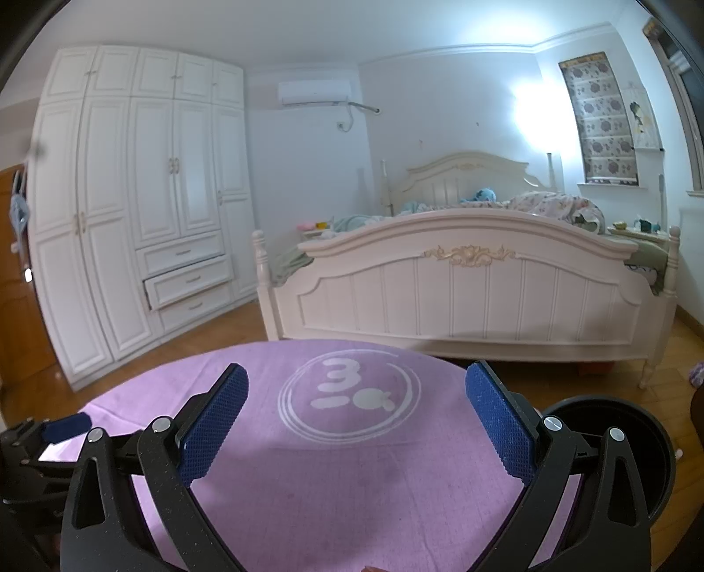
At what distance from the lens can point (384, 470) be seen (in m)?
0.177

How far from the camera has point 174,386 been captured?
29.6 centimetres

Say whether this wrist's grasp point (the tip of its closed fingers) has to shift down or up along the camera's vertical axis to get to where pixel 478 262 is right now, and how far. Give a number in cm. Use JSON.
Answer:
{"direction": "up", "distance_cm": 14.3}

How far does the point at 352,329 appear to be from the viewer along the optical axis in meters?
1.208

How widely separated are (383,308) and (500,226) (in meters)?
0.560

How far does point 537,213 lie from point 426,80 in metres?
2.475

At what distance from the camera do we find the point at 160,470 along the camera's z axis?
0.044 metres

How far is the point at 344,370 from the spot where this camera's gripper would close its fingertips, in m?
0.197

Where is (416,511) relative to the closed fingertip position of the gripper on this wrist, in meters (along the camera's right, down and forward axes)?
(0.041, 0.110, 0.007)

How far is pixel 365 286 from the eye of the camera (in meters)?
1.102

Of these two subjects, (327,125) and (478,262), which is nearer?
(478,262)

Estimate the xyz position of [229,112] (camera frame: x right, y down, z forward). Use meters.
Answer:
(-1.288, -1.878, 2.172)

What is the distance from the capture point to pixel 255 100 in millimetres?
2352

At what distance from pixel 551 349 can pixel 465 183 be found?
2263 millimetres

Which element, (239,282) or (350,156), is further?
(350,156)

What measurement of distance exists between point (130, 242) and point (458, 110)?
3.388 meters

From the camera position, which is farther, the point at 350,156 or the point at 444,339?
the point at 350,156

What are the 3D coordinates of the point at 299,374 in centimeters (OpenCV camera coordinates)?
(-6.6, 10.0, 32.0)

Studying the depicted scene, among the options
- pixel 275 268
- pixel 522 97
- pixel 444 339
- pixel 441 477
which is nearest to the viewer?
pixel 441 477

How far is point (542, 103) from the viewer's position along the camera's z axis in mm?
1866

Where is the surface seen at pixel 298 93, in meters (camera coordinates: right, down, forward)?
(-0.620, -2.247, 2.435)

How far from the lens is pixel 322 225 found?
8.650ft

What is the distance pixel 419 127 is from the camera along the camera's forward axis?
2.631 metres

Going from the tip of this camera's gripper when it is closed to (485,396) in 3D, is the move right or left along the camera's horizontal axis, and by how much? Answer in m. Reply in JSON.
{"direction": "right", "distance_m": 0.050}

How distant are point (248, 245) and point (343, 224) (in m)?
1.769

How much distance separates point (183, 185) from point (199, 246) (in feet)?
1.877

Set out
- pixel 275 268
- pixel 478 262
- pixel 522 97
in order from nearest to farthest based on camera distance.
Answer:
pixel 478 262 < pixel 275 268 < pixel 522 97
